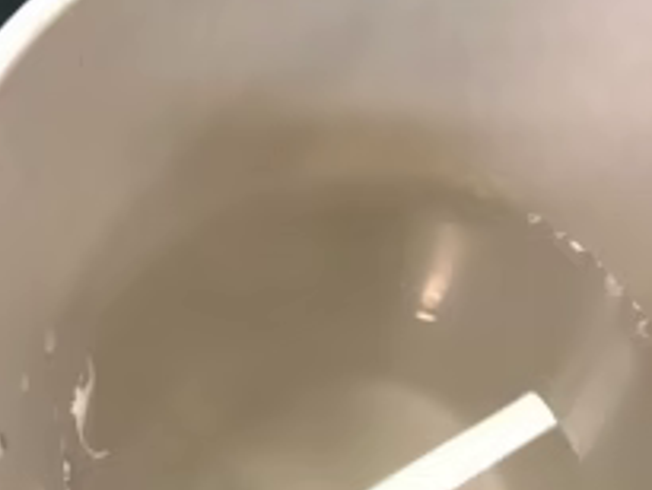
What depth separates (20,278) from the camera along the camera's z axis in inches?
3.71

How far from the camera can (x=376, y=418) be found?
0.129 m

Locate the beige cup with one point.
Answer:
(440, 335)

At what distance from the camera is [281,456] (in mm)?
127

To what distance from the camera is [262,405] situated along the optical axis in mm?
128

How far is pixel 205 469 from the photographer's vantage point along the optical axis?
125 mm

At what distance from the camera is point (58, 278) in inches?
4.01

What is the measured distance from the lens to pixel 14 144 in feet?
0.286
